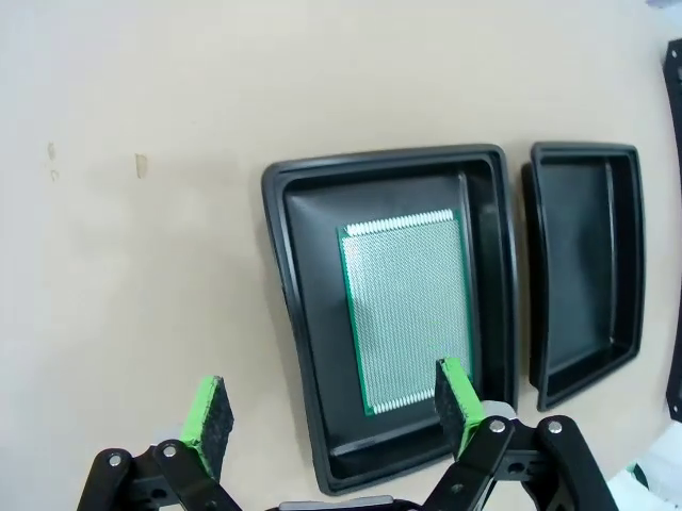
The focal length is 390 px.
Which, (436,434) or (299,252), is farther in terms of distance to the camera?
(436,434)

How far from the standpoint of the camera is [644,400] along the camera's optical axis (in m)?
0.335

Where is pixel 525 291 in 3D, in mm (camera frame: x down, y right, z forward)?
(22, 133, 253)

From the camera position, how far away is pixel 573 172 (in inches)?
10.12

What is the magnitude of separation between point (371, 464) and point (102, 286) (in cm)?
18.8

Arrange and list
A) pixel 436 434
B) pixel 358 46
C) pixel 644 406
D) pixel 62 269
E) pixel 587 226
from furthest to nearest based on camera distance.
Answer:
pixel 644 406 > pixel 587 226 > pixel 436 434 > pixel 358 46 > pixel 62 269

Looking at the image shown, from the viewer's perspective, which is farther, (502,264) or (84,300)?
(502,264)

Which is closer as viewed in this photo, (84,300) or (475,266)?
(84,300)

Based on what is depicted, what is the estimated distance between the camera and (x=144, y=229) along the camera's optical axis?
0.184 metres

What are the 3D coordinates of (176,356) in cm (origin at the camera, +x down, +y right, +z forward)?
(5.3, -8.9, 19.5)

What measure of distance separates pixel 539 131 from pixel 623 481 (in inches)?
28.35

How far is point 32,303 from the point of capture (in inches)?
6.63

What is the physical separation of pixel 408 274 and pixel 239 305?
99 millimetres

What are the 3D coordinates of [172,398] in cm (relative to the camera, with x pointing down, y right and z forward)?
(7.9, -9.5, 19.6)

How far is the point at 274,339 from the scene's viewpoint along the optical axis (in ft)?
0.687

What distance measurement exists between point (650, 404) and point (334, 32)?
0.521 metres

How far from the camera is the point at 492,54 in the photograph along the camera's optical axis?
23.0 centimetres

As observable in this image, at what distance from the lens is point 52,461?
0.575 ft

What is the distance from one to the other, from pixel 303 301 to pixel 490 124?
168 millimetres

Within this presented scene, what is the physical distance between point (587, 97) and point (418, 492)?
1.143ft

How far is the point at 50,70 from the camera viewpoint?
0.515ft

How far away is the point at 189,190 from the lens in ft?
0.621

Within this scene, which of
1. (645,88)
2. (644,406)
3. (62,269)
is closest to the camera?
(62,269)
